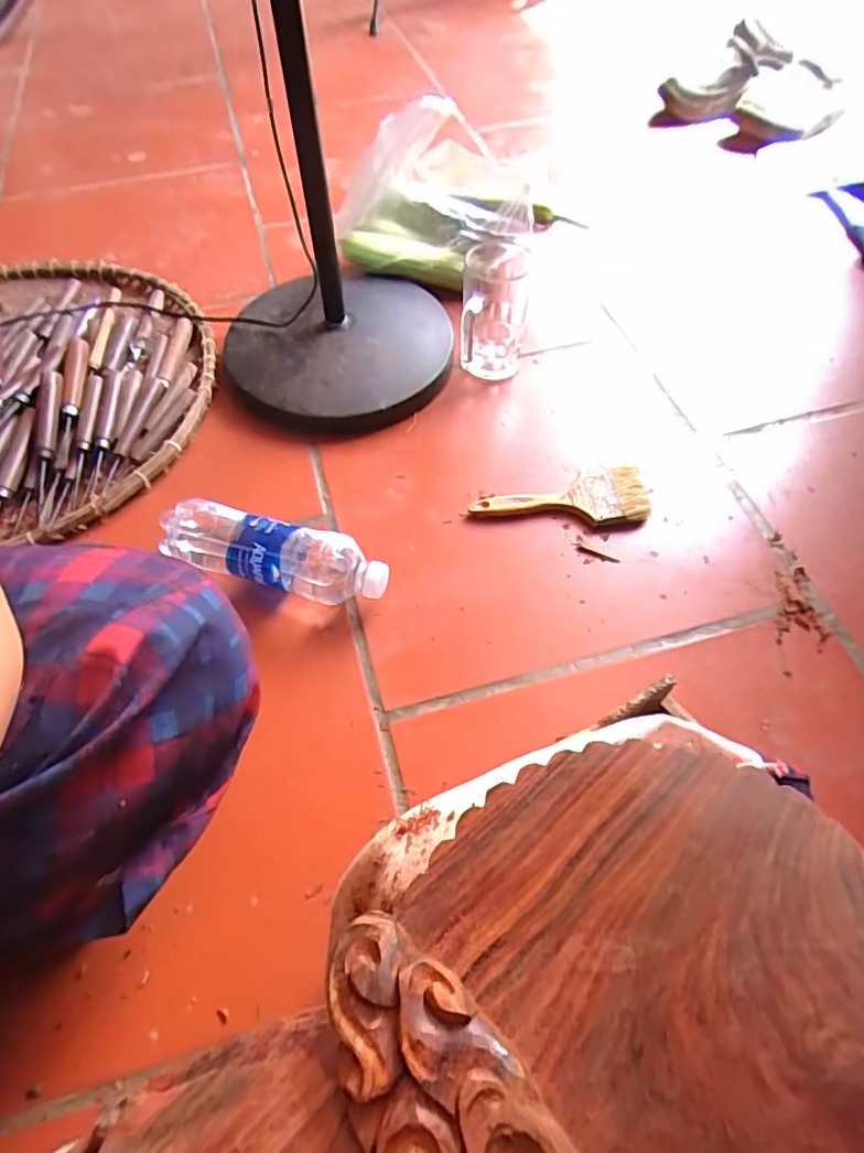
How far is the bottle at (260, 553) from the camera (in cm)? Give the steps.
Opposite edges: (162, 520), (387, 586)
Physical span parallel to the image plane: about 21.6 cm
Span in pixels = sqrt((387 - 162)^2 + (586 - 520)^2) = 234 px
Focal length: about 620 px
Distance from the camera = focal length * physical span / span in pixels = 620 * 21.6 / 234 = 57.2 cm
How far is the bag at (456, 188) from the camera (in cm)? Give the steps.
Opposite edges: (410, 102), (585, 228)
Physical span parallel to the image plane: about 26.6 cm
Span in pixels = sqrt((585 - 410)^2 + (228 - 102)^2) = 216 px
Distance from the camera = focal length * physical span / span in pixels = 620 * 26.6 / 216 = 76.4 cm
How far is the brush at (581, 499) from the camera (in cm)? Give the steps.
Opposite edges: (467, 510), (649, 492)
Physical span parallel to the image plane: about 18.7 cm
Span in pixels = sqrt((649 - 467)^2 + (510 - 492)^2) = 183 px
Distance from the camera = focal length * physical span / span in pixels = 620 * 18.7 / 183 = 63.4 cm
